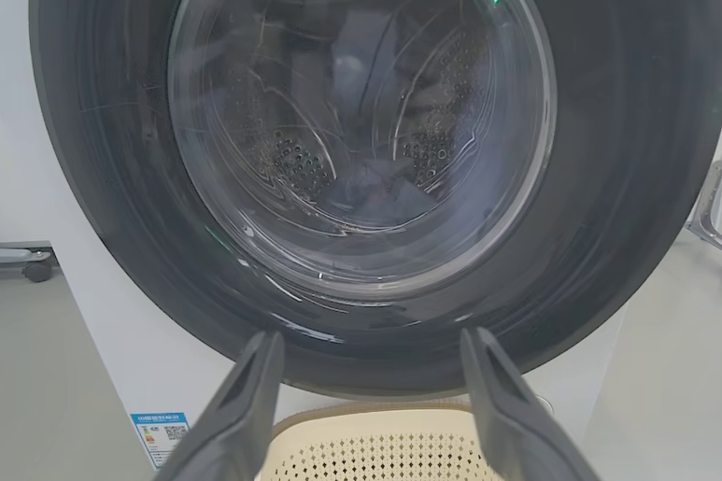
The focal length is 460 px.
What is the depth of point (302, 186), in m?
0.407
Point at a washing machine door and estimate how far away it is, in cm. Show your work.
Position in the image: (632, 168)
Opposite edges: (61, 165), (708, 165)
Span in the image = 708 − 61 = 647 px
Physical span ≈ 43.5 cm
Distance = focal length × physical span ÷ span in the image = 460 × 43.5 ÷ 647 = 30.9 cm
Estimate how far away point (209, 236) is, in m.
0.389
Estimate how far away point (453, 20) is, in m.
0.338
